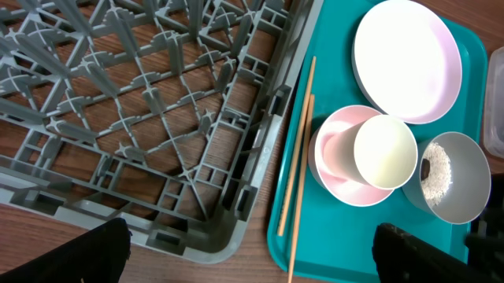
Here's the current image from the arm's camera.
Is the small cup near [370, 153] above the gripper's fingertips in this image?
Yes.

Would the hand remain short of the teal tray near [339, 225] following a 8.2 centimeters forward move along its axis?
Yes.

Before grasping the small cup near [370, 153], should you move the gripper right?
Yes.

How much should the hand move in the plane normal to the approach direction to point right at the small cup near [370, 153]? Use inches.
Right: 4.7 inches, down: 2.1 inches.

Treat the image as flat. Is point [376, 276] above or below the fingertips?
Below.

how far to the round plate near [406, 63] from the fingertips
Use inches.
15.7 inches.

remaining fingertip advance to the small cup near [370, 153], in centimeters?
15.8 centimeters.

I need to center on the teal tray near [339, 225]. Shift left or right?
Right.

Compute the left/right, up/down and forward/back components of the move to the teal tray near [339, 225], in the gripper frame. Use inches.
Right: 4.5 inches, down: 6.8 inches, forward: 7.2 inches.

